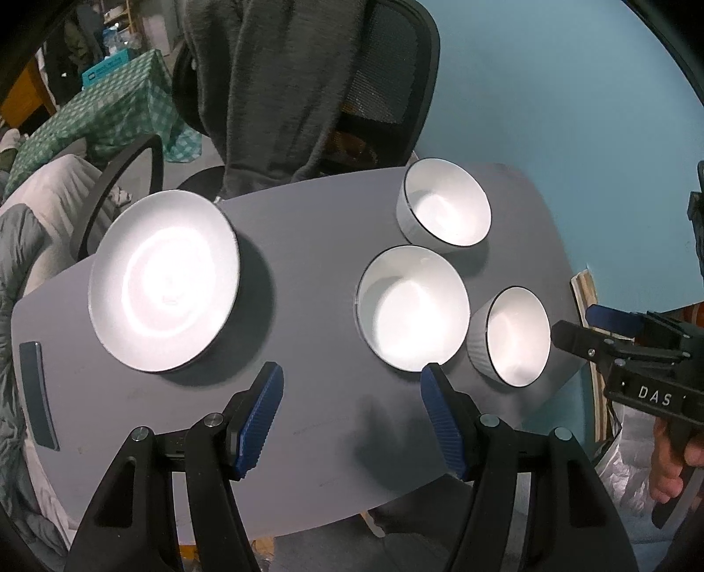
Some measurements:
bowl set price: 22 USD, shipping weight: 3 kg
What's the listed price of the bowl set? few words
22 USD
From the camera, how far is the office chair located at (396, 79)? (Unit: cm)
around 26.2 centimetres
Note to self: check how much farther the grey garment located at (273, 88) is from the camera than the surface at (156, 396). (Unit: cm)
around 9.9 centimetres
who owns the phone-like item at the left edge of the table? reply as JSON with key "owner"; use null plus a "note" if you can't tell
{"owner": null, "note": "can't tell from the photo"}
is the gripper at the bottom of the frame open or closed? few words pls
Open, jaws apart
How far from the grey garment located at (273, 88) is the surface at (329, 247)? (Unit: cm)
around 27.8 centimetres
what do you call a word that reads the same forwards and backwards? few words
A palindrome
What is the direct line distance between the grey table located at (308, 308) and the office chair located at (396, 79)? (Unit: cm)
around 31.0 centimetres
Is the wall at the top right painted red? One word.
No
